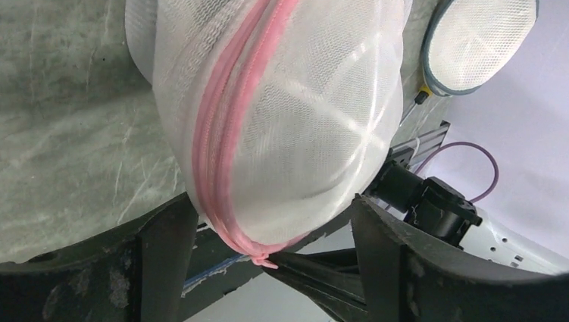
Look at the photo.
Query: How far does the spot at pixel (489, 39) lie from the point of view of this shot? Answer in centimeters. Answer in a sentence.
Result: The camera is separated from the spot at pixel (489, 39) by 44.2 cm.
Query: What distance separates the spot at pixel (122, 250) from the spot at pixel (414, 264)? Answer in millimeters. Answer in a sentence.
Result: Going straight from the spot at pixel (122, 250) to the spot at pixel (414, 264) covers 72 mm.
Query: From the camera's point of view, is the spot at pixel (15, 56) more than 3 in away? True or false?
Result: True.
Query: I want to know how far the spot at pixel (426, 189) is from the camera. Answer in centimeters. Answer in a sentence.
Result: In camera coordinates, the spot at pixel (426, 189) has a depth of 47.1 cm.
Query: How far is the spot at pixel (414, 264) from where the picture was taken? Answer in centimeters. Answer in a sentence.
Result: The range from the camera to the spot at pixel (414, 264) is 7.5 cm.
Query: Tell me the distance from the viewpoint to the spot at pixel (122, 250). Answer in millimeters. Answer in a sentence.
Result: The spot at pixel (122, 250) sits 82 mm from the camera.
